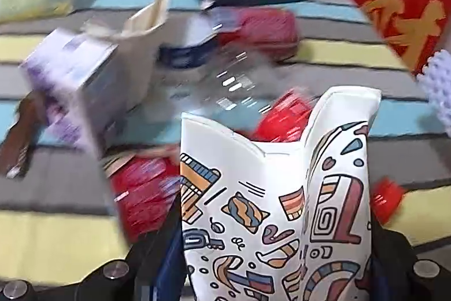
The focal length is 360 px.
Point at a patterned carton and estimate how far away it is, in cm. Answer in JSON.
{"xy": [277, 218], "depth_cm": 9.4}
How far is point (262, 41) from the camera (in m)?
0.30
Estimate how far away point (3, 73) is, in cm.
24.7
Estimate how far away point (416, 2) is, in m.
0.88
